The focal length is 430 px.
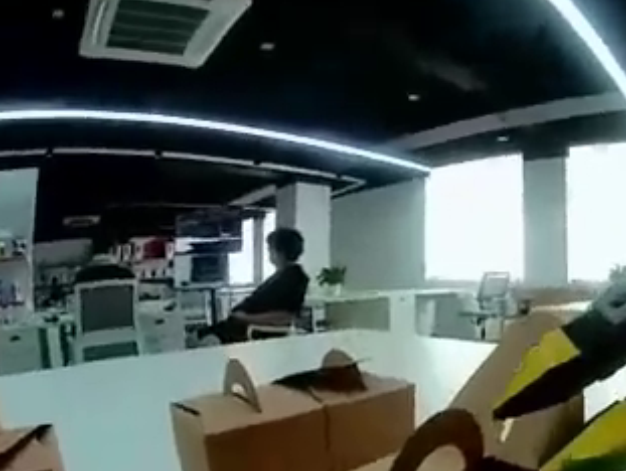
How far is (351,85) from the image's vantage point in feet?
11.937

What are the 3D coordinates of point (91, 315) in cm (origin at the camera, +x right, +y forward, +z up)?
(-137.9, 232.4, -38.1)

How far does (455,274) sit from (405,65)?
2.785 meters

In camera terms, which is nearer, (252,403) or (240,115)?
(252,403)

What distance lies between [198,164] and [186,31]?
3132 millimetres

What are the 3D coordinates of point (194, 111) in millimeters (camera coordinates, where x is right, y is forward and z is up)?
(-1176, 3853, 1194)

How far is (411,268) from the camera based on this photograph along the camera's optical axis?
17.760 ft

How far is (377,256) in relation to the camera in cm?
579.9

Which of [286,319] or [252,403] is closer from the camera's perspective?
[252,403]

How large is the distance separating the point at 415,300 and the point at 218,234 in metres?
2.096

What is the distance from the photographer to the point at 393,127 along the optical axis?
15.055 ft

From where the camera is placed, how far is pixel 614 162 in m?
3.641

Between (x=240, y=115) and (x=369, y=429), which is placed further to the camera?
(x=240, y=115)

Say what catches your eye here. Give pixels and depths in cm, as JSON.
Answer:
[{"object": "seated person", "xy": [272, 292], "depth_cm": 267.7}, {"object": "white table", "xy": [107, 397], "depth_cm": 63.0}]

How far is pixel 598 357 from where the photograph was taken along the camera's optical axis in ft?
0.483

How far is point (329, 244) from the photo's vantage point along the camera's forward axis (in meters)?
6.316

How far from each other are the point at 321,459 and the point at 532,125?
15.382 feet

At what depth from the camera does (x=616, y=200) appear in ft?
11.767
